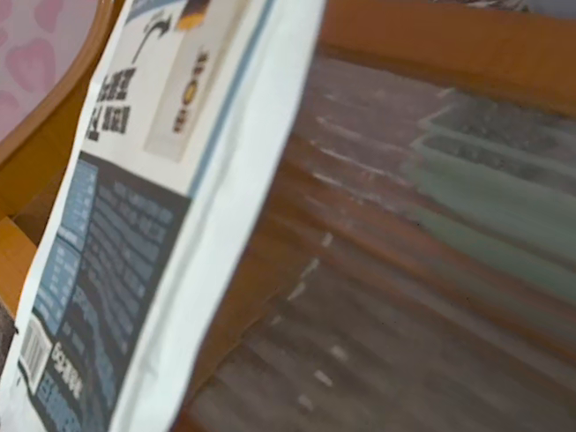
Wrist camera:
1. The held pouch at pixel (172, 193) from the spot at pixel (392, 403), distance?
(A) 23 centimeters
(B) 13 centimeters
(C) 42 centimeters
A
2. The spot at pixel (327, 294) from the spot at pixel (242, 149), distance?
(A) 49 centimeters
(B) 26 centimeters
B
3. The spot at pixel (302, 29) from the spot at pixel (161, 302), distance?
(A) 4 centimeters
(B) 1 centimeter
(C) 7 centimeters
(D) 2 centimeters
A
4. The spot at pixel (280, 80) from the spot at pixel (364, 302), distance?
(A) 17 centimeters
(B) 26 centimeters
B
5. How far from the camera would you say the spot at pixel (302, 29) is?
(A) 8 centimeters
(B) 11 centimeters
A
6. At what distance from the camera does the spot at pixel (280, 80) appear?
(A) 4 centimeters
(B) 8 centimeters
B
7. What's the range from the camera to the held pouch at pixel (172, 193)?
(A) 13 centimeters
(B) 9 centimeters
B
